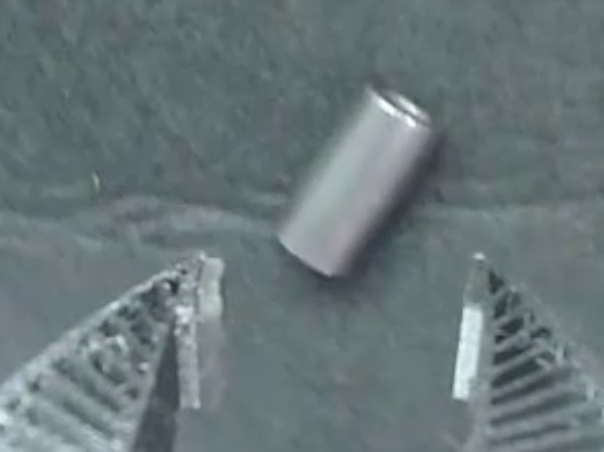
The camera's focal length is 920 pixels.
Question: If you measured the object located at (359,183) with a tape, what would you get along its longest side? Round it.
Answer: Along its longest axis, the object located at (359,183) measures 0.04 m.

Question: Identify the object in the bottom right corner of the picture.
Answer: It is a ribbed gripper finger with a pale pad on its inner side.

Question: gripper aperture needed for the object located at (359,183)? Round it.
Answer: For the object located at (359,183), the width is 0.02 m.

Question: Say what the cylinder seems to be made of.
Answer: Apparently shiny metal

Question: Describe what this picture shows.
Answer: A shiny silvery-pink cylinder lies on a dark grey-green, cloth-like surface, with two ribbed gripper fingers reaching in from the bottom corners.

